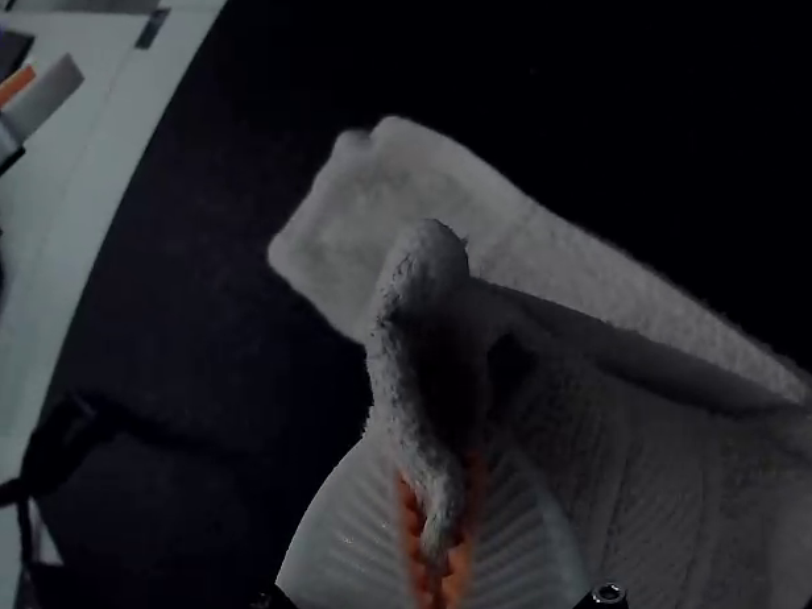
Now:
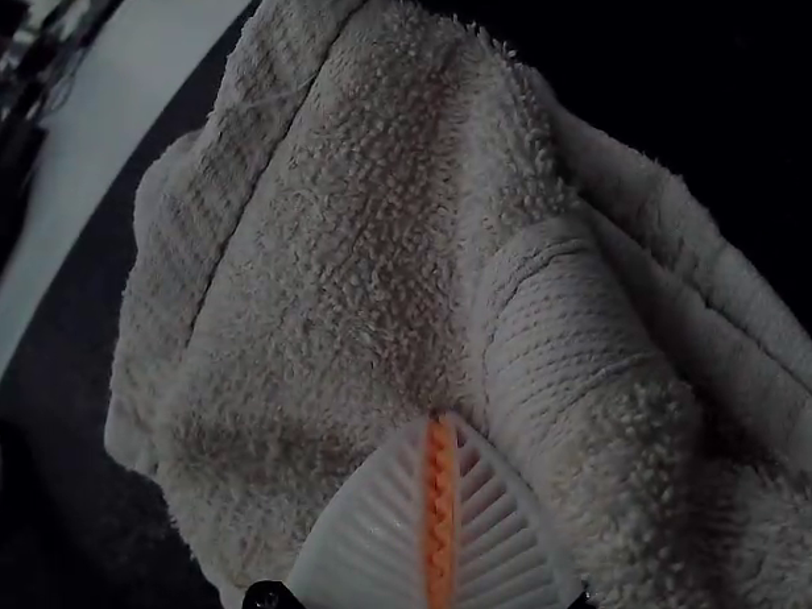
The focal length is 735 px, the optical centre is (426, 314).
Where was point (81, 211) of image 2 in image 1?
[79, 241]
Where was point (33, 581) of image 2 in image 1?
[140, 478]
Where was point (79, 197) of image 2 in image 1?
[71, 232]
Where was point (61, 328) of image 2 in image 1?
[108, 315]
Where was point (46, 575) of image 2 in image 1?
[153, 464]
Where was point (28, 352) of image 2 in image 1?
[76, 345]
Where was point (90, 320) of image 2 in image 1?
[138, 299]
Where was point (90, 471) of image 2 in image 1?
[175, 379]
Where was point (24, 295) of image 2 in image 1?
[39, 318]
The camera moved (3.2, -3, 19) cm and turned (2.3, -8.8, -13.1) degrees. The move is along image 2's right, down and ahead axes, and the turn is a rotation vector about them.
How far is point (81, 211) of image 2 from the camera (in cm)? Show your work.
Same point in image 1: (79, 241)
Lens distortion: too large to triangulate
Depth by eye ≈ 43.3 cm
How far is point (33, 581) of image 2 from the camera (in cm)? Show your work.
Same point in image 1: (140, 478)
Lens distortion: too large to triangulate
Depth by eye ≈ 24.5 cm
